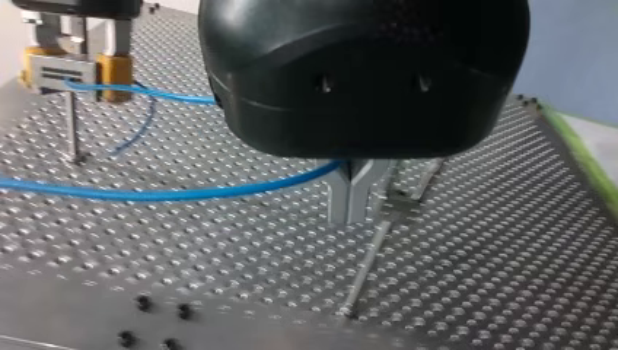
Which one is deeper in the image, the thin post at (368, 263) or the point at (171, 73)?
Looks like the point at (171, 73).

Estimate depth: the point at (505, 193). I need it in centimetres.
The point at (505, 193) sits about 58.4 cm away.

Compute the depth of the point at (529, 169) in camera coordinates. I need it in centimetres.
Close to 65.3 cm.

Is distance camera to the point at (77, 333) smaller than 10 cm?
no

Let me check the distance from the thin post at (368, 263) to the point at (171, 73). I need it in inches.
17.3 in or so.

